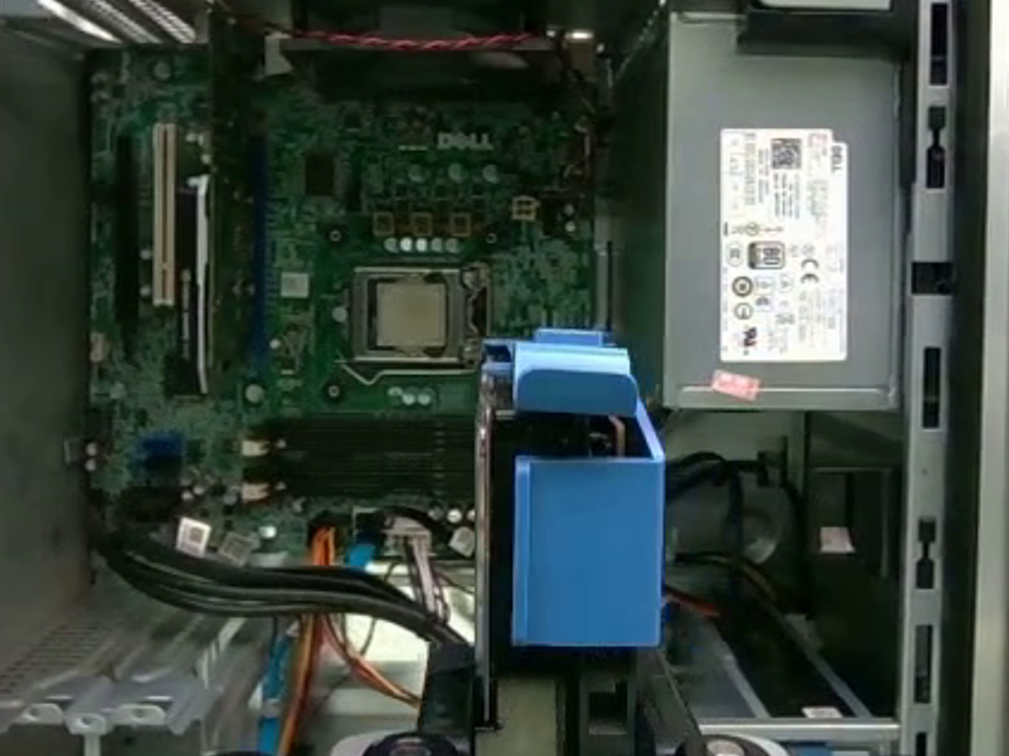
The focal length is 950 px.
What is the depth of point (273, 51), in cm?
42.7
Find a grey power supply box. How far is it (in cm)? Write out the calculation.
Location: (778, 239)
Opposite edges: (775, 10), (775, 406)
Size in the image = 406 − 10 = 396 px
True size ≈ 13.0 cm
Depth = focal length × true size / size in the image = 950 × 13.0 / 396 = 31.2 cm
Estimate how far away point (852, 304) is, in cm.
31.5
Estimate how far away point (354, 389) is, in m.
0.46
